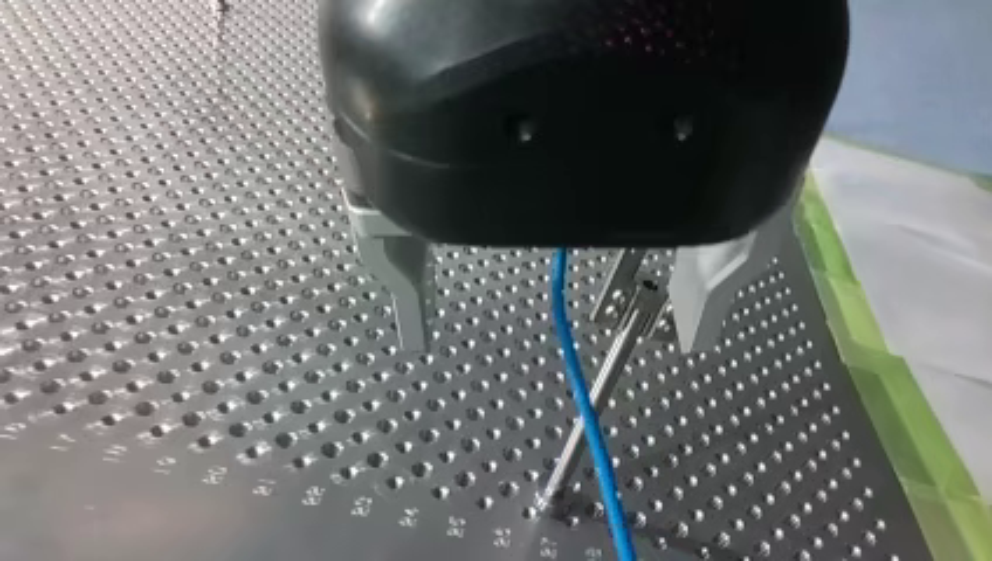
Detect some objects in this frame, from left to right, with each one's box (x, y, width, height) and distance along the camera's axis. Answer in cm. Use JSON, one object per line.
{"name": "metal rod", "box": [538, 299, 115, 208], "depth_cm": 25.0}
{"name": "green tape", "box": [795, 175, 197, 386], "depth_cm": 37.0}

